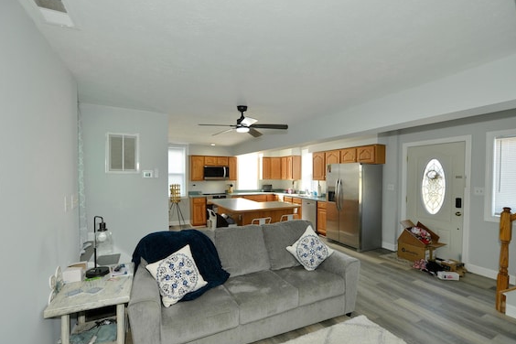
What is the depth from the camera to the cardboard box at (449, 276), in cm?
371.5
